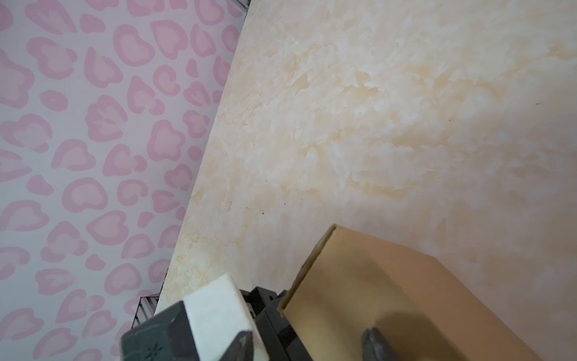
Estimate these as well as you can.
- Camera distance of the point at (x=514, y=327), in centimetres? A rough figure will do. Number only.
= 17
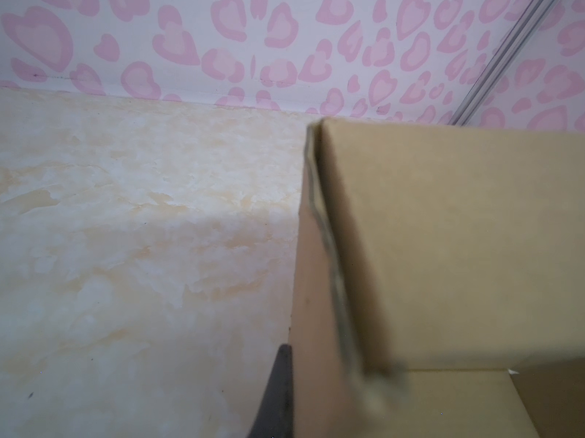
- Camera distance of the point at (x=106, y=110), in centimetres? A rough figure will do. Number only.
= 37
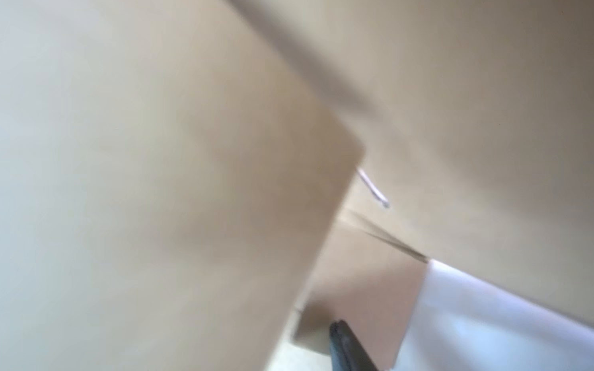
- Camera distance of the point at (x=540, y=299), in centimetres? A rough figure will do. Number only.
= 10
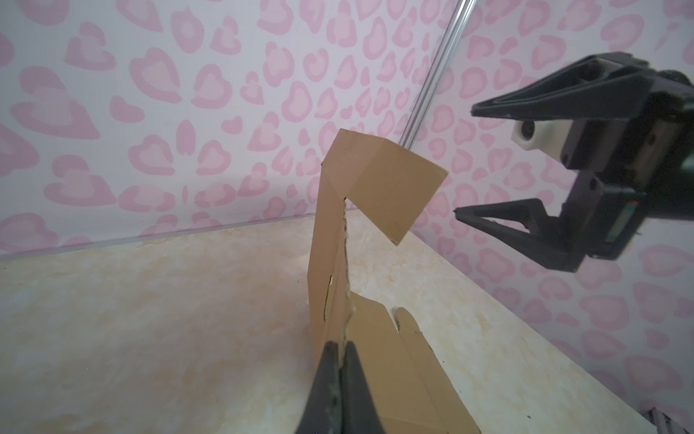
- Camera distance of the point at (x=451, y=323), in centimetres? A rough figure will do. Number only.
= 48
